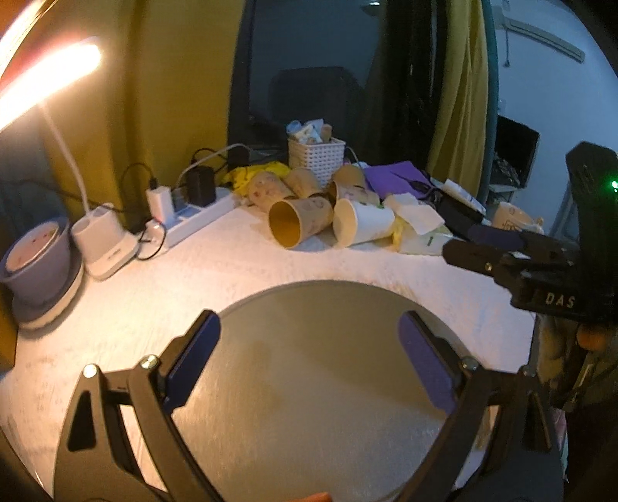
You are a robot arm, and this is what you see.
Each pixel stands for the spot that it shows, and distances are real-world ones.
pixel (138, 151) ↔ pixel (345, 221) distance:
14.4 in
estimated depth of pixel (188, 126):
13.1 in
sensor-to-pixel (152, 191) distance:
12.3 in
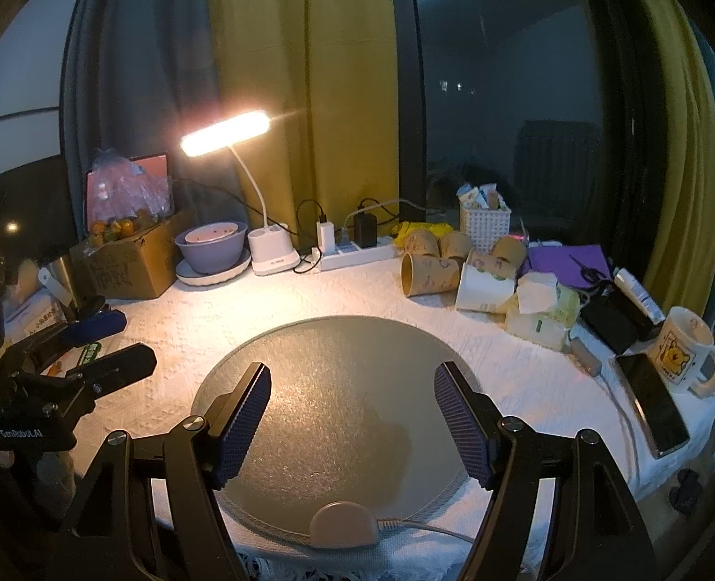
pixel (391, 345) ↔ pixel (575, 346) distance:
9.7 in
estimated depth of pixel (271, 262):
23.2 in
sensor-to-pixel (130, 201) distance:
18.2 in
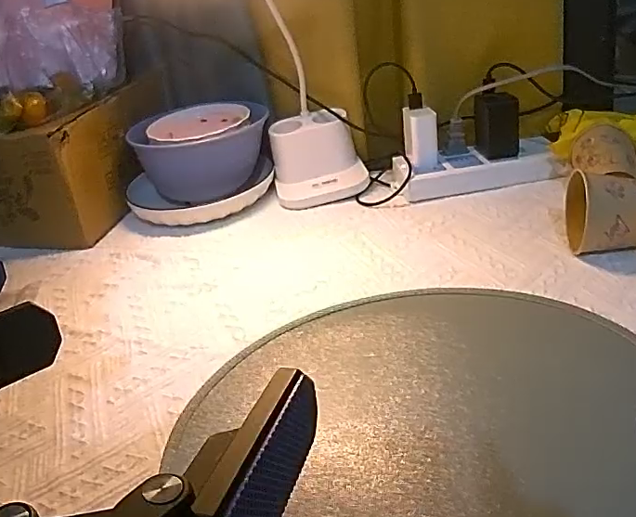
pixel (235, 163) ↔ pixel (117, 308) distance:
8.2 in
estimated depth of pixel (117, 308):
19.0 in
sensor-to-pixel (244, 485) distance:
3.4 in
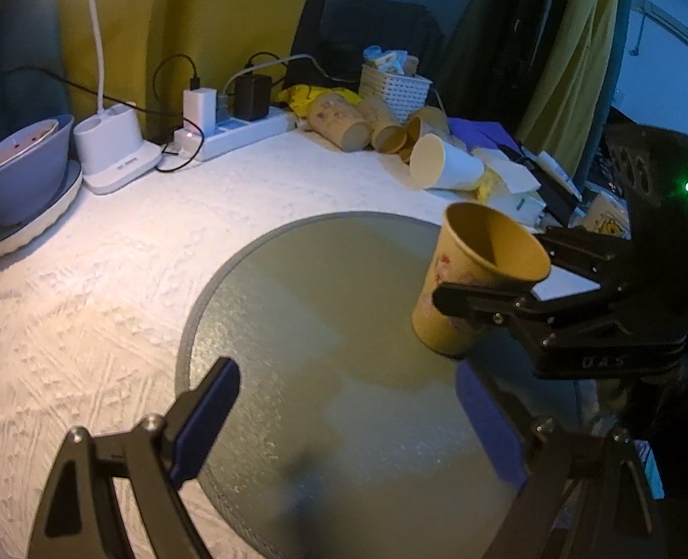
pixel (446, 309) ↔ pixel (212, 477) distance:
5.9 in
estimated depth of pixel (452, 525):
4.5 in
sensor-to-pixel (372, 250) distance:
10.1 in
